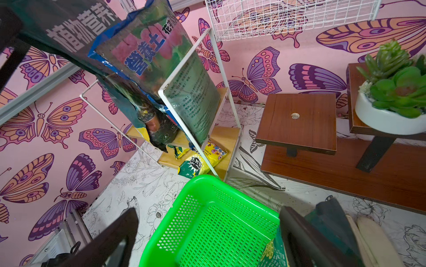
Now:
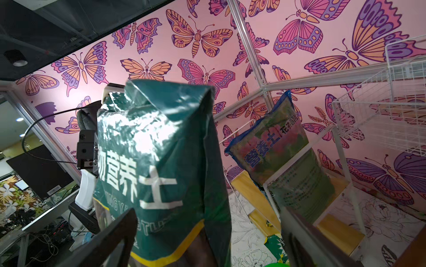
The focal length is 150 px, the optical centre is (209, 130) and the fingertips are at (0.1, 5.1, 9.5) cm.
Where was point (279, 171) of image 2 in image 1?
[172, 74]
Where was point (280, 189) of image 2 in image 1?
[178, 95]
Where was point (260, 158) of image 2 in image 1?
[147, 64]
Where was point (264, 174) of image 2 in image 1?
[157, 83]
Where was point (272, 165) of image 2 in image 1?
[164, 72]
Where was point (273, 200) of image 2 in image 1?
[174, 110]
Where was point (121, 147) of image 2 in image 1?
out of view
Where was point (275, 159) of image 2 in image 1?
[165, 65]
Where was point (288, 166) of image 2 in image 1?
[180, 67]
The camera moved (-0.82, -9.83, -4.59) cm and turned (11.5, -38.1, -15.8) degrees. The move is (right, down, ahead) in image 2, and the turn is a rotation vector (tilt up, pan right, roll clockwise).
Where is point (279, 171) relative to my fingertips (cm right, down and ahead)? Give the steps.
Match in image 1: (172, 74)
Lens distortion: small, but non-square pixels can throw off triangulation
Estimated depth ≈ 28.3 cm
Right of the camera ≈ 13.4 cm
Down from the camera ≈ 7.1 cm
From the fingertips = (right, down, depth) − fingertips = (13.4, 7.1, 28.3) − (0.1, 5.1, 9.5) = (13.3, 2.0, 18.8) cm
If I closed now, would that point be between the fingertips? no
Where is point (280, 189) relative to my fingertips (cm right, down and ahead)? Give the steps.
Match in image 1: (178, 95)
Lens distortion: small, but non-square pixels can throw off triangulation
Estimated depth ≈ 28.6 cm
Right of the camera ≈ 13.7 cm
Down from the camera ≈ 10.4 cm
From the fingertips = (right, down, depth) − fingertips = (13.7, 10.4, 28.6) − (0.1, 5.1, 9.5) = (13.6, 5.3, 19.1) cm
If I closed now, would that point be between the fingertips? no
